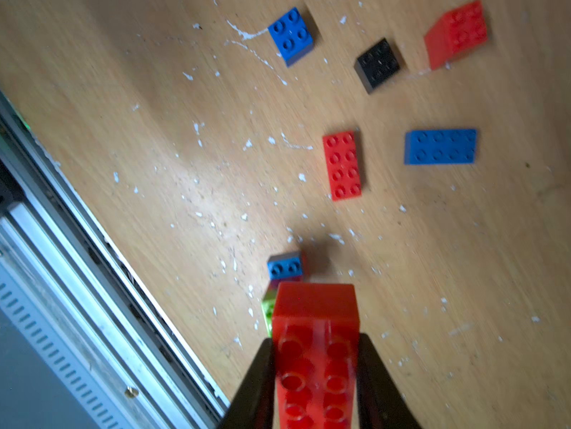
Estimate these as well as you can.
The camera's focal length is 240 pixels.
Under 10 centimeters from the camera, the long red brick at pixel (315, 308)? Yes.
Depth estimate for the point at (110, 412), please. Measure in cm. 35.3 centimeters.
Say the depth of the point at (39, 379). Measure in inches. 14.0 inches.
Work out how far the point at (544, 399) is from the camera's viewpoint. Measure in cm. 27.5 centimeters.
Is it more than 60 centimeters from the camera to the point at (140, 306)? No.
